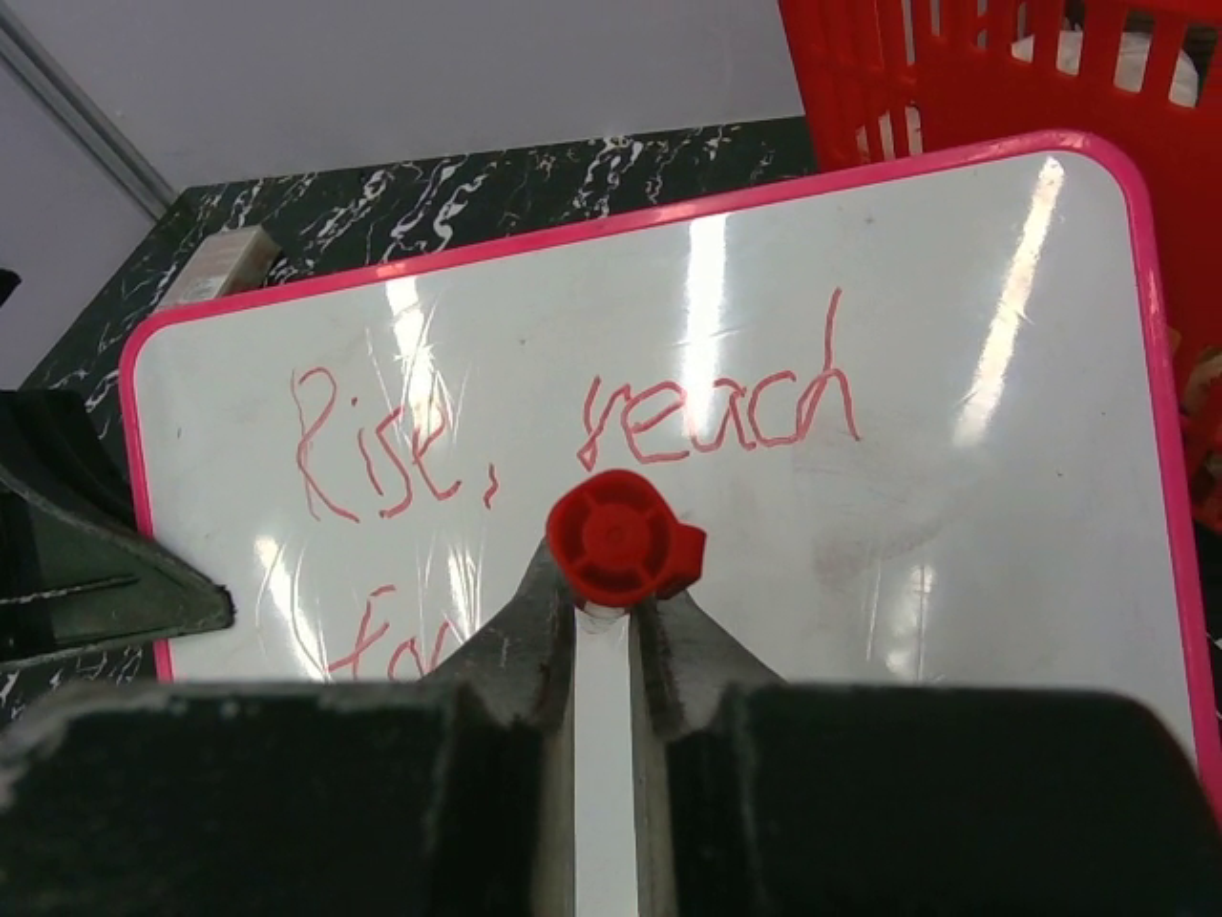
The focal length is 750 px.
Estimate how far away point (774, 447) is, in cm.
23.2
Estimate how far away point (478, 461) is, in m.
0.254
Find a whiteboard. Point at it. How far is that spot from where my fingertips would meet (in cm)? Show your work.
Where the fingertips would meet: at (609, 564), depth ≈ 14.9 cm
Whiteboard: at (888, 377), depth ≈ 22.4 cm
Ahead = object depth - fingertip depth = 22.4 - 14.9 = 7.5 cm
Right of the fingertips ≈ 8.3 cm
Down from the fingertips ≈ -4.6 cm
Total distance = √(ahead² + right² + down²) = √(7.5² + 8.3² + (-4.6)²) = 12.1 cm
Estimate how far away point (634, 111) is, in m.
0.598
